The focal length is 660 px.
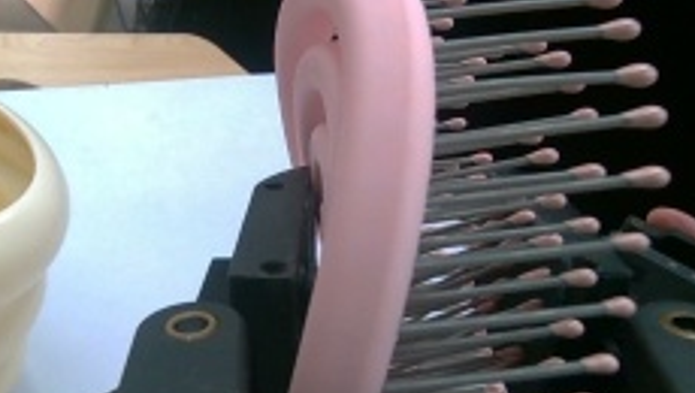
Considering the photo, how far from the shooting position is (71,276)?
0.309 metres

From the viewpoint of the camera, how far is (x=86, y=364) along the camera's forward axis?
0.273 m

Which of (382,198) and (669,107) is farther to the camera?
(669,107)

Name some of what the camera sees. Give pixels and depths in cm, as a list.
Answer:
- hairbrush [373,291]: 6.4 cm

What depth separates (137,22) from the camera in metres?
1.874

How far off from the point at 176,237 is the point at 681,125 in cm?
96.4

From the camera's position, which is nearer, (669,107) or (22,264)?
(22,264)

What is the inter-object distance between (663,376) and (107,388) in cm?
25.1

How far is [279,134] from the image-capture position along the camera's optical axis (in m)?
0.518

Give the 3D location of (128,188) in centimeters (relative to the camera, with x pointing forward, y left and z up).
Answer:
(38.2, 12.9, 0.4)

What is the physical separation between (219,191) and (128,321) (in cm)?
13.4

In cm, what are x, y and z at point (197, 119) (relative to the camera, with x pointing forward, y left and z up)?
(48.2, 11.0, 5.7)

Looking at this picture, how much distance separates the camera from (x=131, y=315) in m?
0.307

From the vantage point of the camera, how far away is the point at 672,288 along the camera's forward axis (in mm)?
273

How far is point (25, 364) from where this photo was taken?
26.1cm

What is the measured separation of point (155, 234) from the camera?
1.184 ft

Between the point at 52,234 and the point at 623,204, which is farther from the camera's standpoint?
the point at 623,204

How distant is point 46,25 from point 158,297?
187.2 centimetres
